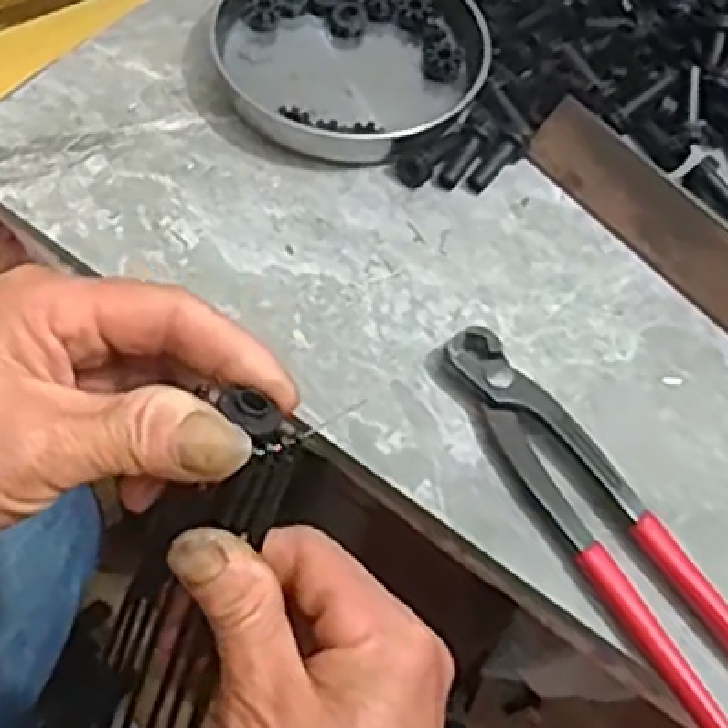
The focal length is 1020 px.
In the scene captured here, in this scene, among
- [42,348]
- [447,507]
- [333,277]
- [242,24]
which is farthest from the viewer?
[242,24]

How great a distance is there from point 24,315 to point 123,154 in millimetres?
238

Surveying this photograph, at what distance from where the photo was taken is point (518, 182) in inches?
20.17

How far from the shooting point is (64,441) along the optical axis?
0.27 m

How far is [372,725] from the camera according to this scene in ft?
0.93

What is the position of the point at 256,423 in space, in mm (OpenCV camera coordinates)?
(-30, 16, 286)

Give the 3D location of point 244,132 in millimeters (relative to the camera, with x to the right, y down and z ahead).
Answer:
(-61, -118, 512)

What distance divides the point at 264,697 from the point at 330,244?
24.3cm

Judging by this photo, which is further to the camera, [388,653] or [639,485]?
[639,485]

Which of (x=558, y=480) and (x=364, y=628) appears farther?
(x=558, y=480)

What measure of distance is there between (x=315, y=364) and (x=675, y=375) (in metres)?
0.16

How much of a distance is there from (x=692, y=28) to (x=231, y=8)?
0.25m

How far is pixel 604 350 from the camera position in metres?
0.47

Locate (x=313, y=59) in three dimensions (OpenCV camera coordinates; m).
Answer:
(-0.028, -0.167, 0.549)

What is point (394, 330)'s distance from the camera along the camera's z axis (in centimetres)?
46.4

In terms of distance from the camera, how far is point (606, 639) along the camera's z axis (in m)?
0.41

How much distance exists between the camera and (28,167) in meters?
0.48

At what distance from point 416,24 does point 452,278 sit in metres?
0.17

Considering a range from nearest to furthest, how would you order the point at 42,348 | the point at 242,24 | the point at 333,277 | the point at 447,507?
the point at 42,348 → the point at 447,507 → the point at 333,277 → the point at 242,24

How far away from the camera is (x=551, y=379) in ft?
1.51

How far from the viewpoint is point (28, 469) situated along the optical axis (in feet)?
0.87

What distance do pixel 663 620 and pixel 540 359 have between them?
0.388 feet
